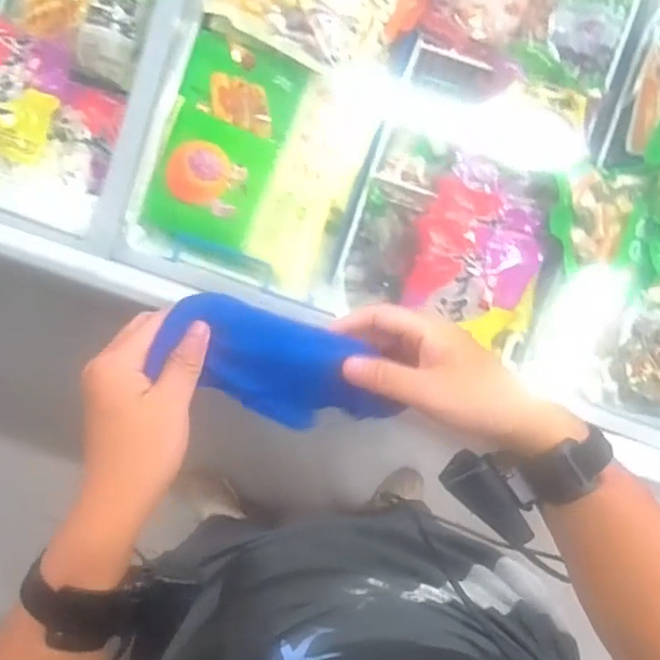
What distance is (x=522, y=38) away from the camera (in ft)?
3.314

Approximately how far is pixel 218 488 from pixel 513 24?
3.602 feet

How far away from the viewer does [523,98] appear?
3.202 feet

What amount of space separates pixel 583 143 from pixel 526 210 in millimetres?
142

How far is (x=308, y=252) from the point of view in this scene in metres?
0.849

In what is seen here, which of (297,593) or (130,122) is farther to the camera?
(130,122)

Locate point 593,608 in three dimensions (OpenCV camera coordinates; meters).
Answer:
(0.174, 0.186, 0.394)

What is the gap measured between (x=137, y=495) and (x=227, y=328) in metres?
0.114

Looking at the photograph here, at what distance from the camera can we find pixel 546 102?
96.8 cm

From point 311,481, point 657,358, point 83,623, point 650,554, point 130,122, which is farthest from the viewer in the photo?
point 311,481

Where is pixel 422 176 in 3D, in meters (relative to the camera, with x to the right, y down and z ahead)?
(0.145, -0.237, 1.052)

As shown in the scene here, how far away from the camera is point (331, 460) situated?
1.555m

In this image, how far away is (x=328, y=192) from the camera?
0.921 metres

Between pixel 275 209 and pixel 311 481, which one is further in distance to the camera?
pixel 311 481

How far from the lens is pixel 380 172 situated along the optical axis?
966 mm

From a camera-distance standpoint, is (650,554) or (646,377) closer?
(650,554)

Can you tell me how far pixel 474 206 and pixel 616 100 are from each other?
30.3 cm

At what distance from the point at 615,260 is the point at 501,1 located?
0.421 metres

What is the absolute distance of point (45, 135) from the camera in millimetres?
877

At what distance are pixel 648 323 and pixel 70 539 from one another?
0.807 m

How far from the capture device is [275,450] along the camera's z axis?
5.027 feet

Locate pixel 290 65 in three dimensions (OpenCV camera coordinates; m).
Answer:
(-0.059, -0.355, 0.915)

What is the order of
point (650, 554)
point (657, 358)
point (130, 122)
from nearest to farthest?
point (650, 554)
point (130, 122)
point (657, 358)
